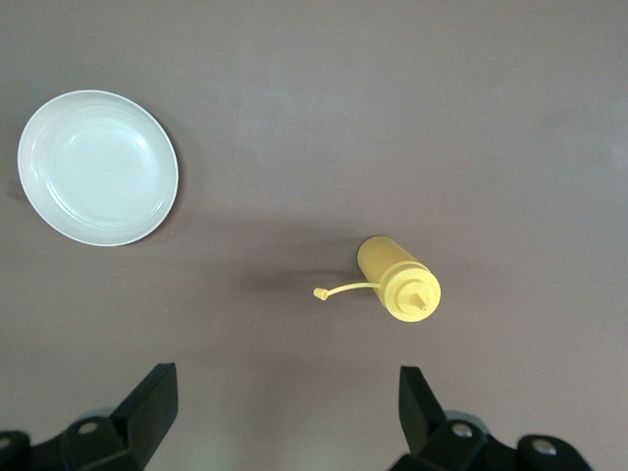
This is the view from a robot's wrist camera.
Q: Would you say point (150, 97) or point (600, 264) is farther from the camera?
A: Point (600, 264).
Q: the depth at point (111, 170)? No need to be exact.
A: 504 millimeters.
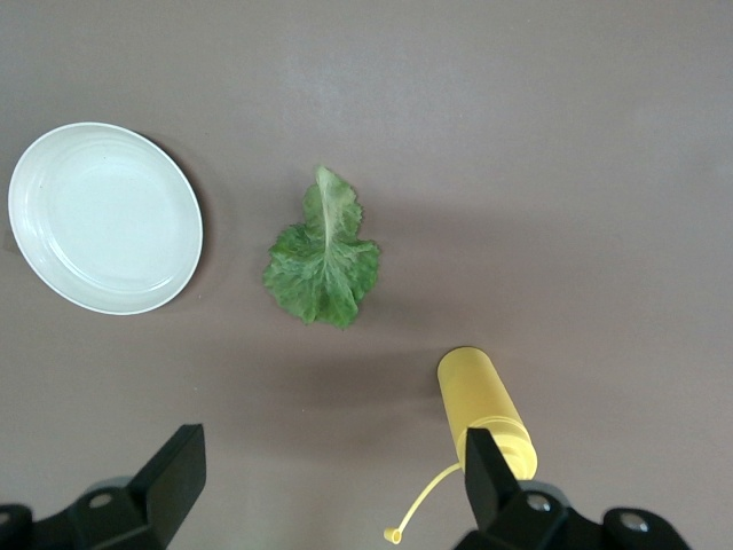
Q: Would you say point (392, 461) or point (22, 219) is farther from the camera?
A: Point (392, 461).
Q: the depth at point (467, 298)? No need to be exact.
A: 494 millimeters.
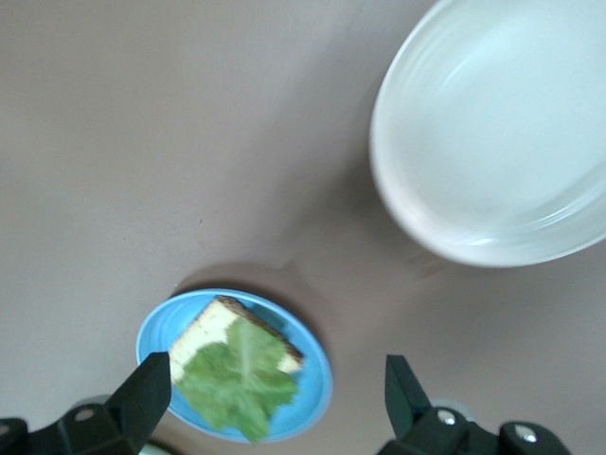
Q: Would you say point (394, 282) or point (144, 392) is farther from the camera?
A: Point (394, 282).
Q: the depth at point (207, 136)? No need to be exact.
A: 297 millimeters.
